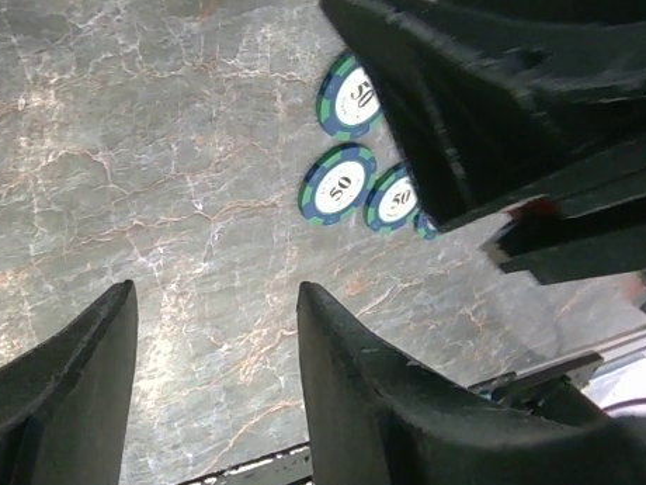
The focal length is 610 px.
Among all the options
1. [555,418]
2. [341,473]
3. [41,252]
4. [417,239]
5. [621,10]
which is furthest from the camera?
[555,418]

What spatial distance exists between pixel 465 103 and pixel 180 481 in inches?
11.08

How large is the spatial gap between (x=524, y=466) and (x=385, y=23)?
0.138 meters

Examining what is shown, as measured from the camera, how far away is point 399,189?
29.7cm

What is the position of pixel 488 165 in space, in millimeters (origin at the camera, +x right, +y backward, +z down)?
(40, -160, -20)

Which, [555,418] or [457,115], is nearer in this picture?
[457,115]

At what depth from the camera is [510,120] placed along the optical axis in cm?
14.2

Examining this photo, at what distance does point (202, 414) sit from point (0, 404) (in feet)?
0.846

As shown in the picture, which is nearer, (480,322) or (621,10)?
(621,10)

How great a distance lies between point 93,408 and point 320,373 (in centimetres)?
4.0

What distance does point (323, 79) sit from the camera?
0.748 feet

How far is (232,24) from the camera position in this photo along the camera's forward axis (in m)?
0.189

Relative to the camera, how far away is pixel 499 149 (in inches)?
6.09

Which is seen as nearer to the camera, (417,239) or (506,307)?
(417,239)

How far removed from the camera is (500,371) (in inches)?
22.06

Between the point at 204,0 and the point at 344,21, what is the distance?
43mm

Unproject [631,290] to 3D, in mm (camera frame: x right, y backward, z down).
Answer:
(294, -646, 45)

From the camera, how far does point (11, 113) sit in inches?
6.31

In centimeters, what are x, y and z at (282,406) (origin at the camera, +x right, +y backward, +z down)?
(-2.5, -36.3, 9.7)

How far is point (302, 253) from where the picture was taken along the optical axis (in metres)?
0.285

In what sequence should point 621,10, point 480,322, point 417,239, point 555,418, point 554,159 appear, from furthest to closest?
1. point 555,418
2. point 480,322
3. point 417,239
4. point 621,10
5. point 554,159

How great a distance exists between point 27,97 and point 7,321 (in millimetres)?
86

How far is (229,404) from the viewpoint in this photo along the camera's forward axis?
0.327 m
